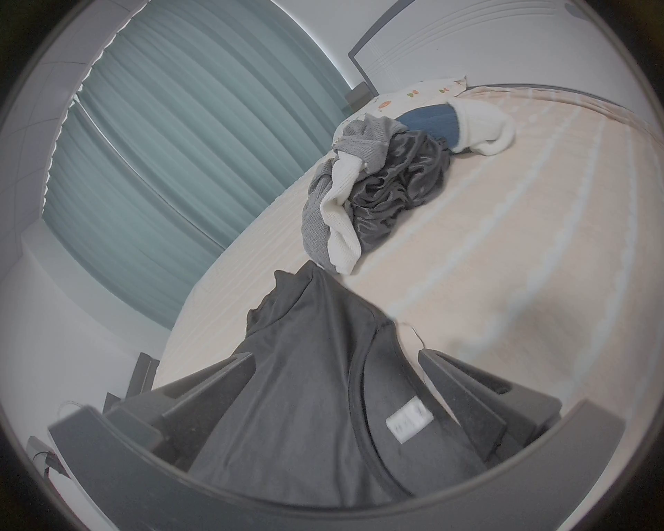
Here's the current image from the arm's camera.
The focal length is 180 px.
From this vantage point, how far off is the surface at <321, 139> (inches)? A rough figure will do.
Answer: Looks like 48 in.
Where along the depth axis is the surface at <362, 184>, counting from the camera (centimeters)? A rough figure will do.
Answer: The camera is 21 cm from the surface at <362, 184>.
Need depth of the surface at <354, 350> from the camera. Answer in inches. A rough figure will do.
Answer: I'd estimate 7 in.
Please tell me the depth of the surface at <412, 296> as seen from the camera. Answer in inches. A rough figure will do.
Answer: The camera is 7 in from the surface at <412, 296>.
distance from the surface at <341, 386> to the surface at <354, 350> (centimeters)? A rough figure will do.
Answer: Roughly 4 cm.
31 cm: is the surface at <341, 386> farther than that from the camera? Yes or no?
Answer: No
